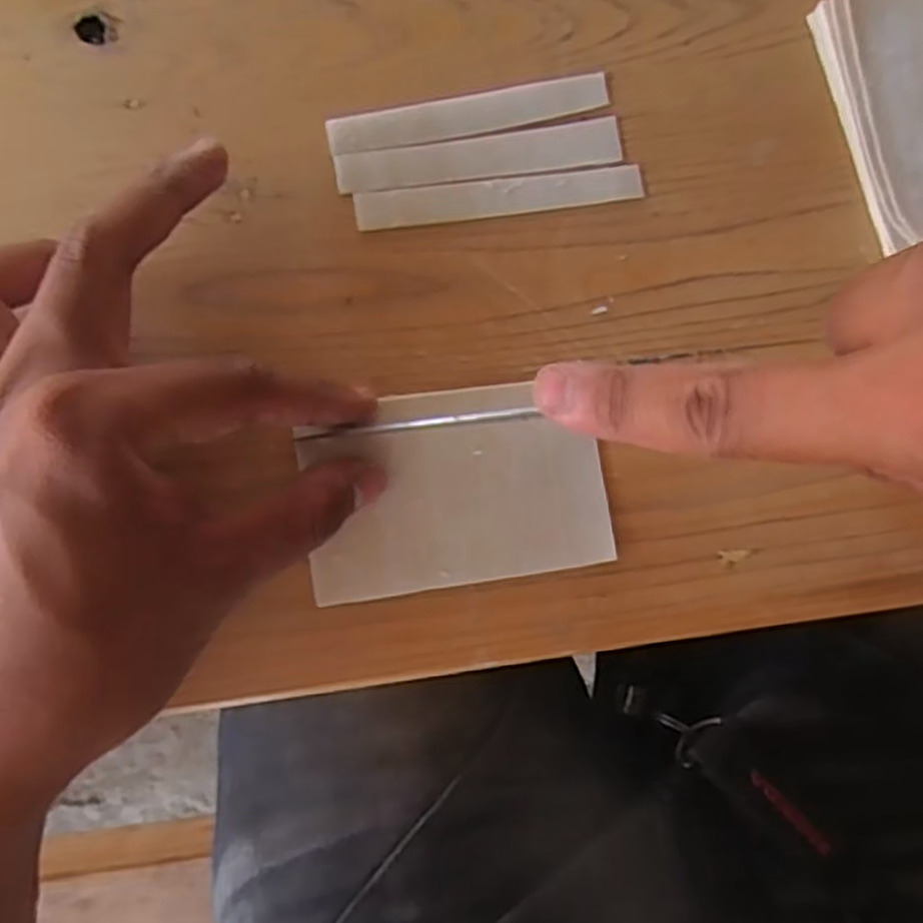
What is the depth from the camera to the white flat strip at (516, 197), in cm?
26.5
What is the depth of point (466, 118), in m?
0.265
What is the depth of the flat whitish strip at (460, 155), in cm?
26.6
